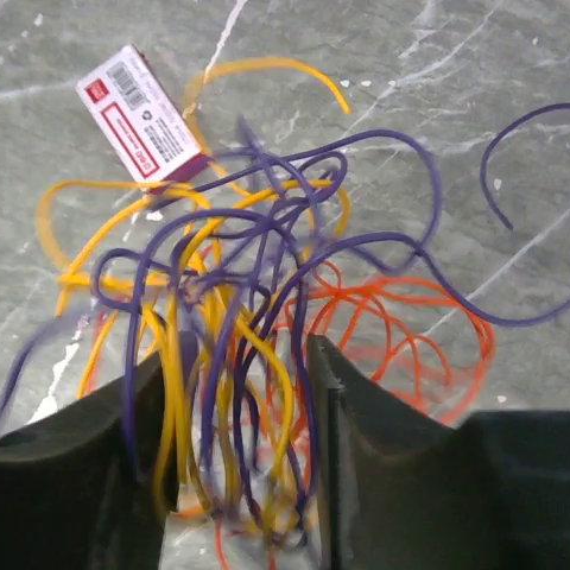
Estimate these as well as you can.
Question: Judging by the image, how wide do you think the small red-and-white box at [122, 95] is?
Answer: I'd estimate 3.7cm.

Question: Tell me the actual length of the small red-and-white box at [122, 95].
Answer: It's 7.2cm long.

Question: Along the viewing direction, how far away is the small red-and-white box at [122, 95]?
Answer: Roughly 26.2cm from the viewpoint.

